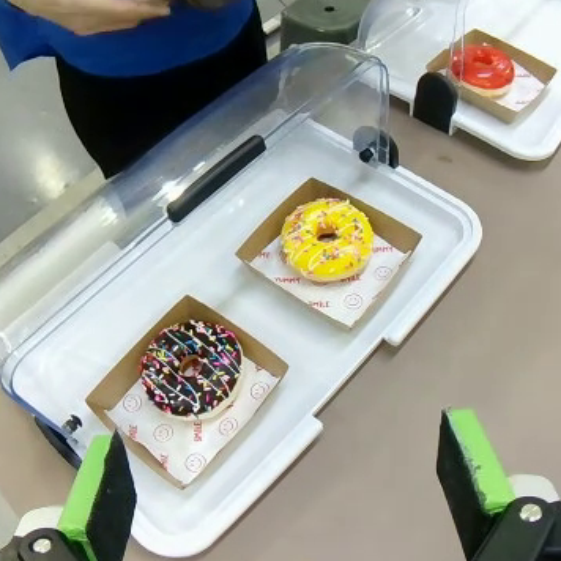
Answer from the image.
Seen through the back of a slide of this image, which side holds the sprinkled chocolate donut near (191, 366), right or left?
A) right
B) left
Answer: A
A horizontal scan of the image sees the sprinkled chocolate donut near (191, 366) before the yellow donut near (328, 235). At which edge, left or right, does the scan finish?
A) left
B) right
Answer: B
